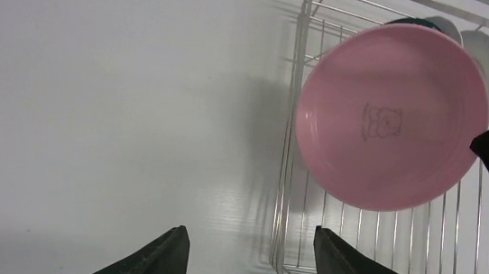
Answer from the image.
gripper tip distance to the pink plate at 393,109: 12.3 in
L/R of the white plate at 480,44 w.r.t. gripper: right
